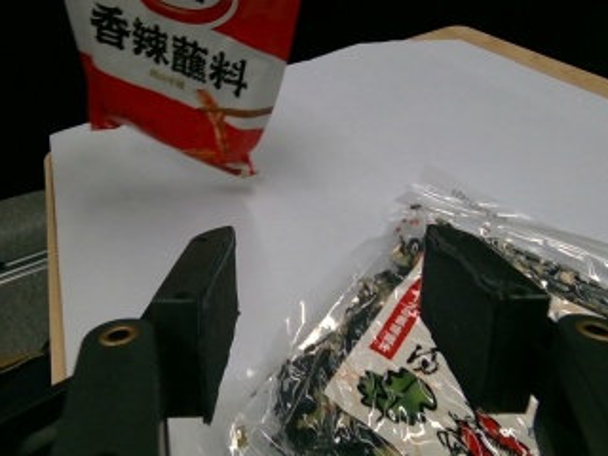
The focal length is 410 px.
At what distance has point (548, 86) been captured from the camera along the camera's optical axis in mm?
427

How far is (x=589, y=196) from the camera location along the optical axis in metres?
0.31

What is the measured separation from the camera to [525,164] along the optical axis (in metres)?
0.34

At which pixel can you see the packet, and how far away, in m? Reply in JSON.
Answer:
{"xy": [187, 65], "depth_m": 0.262}

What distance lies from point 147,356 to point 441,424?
0.17 metres

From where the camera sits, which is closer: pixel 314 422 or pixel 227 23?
pixel 314 422

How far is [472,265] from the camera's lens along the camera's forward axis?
0.08 metres

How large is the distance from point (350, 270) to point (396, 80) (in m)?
0.29

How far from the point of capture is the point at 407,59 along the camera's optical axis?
502 mm

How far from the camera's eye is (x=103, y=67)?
266 mm

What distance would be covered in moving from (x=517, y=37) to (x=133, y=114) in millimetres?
1487

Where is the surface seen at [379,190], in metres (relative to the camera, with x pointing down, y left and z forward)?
(-0.029, -0.059, 0.331)

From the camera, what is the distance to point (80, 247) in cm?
31.2

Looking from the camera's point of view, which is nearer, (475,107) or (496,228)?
(496,228)

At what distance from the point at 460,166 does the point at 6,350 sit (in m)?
1.17

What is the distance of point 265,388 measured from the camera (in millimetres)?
207

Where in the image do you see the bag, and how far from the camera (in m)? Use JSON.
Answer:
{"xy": [394, 388], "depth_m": 0.198}

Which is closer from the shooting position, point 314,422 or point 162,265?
point 314,422

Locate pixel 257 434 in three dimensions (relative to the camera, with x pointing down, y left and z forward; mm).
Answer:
(97, 22, 193)
